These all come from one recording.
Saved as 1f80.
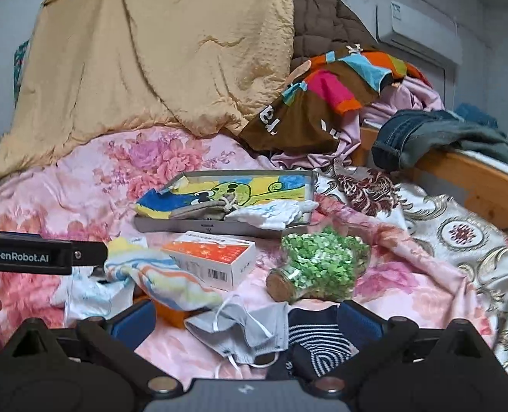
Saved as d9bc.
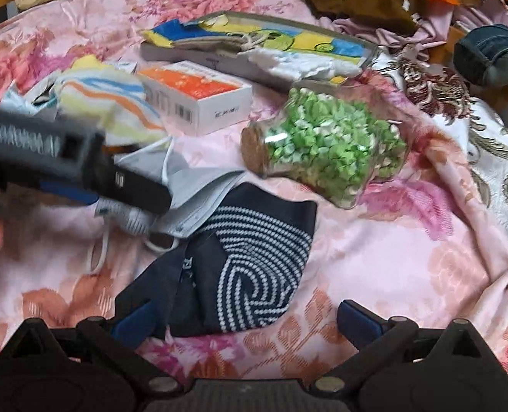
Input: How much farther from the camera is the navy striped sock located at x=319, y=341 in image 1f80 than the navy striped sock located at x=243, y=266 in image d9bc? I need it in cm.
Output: 10.0cm
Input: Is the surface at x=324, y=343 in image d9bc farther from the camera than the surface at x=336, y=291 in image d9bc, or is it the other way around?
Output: the surface at x=336, y=291 in image d9bc
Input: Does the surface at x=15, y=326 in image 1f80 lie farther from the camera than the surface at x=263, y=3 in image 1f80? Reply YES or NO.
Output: NO
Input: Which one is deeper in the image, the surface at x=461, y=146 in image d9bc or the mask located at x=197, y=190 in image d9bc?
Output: the surface at x=461, y=146 in image d9bc
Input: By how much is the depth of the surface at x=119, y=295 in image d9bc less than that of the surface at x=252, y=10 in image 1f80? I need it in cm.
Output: 86.4cm
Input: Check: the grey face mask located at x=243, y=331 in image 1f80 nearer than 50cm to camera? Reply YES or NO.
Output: YES
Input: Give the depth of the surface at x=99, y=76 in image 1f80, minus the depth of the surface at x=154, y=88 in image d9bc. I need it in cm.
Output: 59.3cm
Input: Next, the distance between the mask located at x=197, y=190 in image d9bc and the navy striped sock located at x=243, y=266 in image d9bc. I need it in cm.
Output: 5.7cm
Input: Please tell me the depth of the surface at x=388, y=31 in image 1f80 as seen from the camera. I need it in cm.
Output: 134.5cm
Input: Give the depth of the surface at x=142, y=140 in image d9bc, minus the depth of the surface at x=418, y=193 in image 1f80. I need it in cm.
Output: -23.2cm
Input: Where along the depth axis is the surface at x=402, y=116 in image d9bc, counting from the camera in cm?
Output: 26.7cm
